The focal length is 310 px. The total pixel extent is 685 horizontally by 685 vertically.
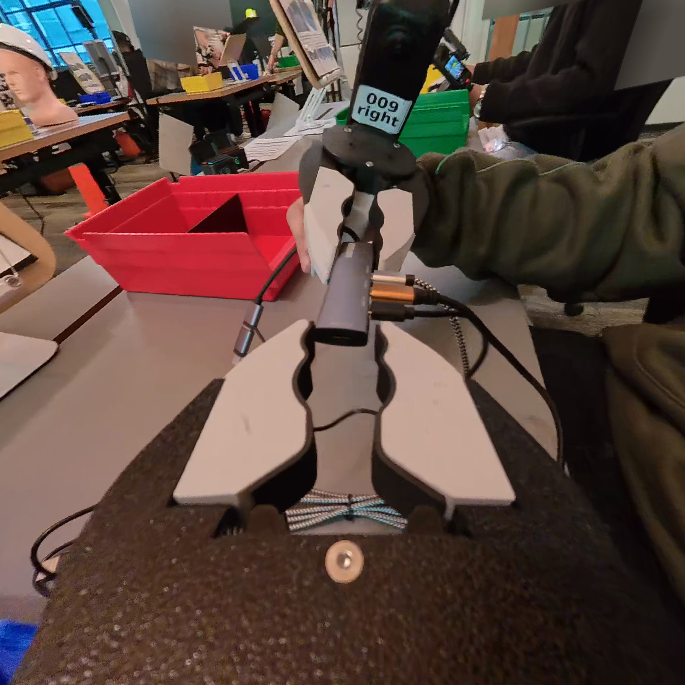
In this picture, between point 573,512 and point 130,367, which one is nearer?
point 573,512

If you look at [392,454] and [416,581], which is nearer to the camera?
[416,581]

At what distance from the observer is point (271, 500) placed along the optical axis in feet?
0.22

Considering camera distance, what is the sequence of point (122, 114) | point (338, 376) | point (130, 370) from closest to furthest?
point (338, 376)
point (130, 370)
point (122, 114)

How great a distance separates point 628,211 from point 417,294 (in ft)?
0.95

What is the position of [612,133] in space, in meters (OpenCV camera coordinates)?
(0.721, -0.553, 0.828)

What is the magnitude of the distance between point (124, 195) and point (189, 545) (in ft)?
14.66

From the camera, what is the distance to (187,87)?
2.74m

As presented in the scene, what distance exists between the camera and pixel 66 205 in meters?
3.40

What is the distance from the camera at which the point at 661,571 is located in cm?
20.6

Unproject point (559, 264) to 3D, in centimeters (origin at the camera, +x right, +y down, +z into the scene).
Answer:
(22.7, -8.0, 32.2)

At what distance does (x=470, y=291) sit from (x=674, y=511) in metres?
0.27

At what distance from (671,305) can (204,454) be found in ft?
1.50

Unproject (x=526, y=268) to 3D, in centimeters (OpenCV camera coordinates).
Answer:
(20.2, -7.9, 33.8)

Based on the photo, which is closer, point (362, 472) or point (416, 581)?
point (416, 581)

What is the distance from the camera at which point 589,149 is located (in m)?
0.88

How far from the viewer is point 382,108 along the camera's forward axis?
22.9 cm

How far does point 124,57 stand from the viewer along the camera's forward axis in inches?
108.07

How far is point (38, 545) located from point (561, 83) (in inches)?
47.43

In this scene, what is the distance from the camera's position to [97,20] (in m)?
5.06

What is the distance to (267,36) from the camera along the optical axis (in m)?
4.27

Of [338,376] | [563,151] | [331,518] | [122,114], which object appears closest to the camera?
[331,518]

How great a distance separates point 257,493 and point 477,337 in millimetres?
319
